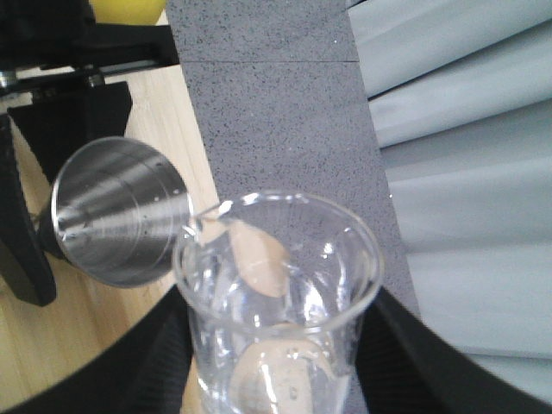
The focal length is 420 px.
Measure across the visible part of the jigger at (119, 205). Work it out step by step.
Physical span ≈ 4.5 cm
Edge pixels: (93, 277), (143, 142)
Apparent span = √((143 - 93)² + (277 - 142)²) = 144 px
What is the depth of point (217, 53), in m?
0.38
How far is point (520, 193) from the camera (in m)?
0.48
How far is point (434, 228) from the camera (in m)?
0.56
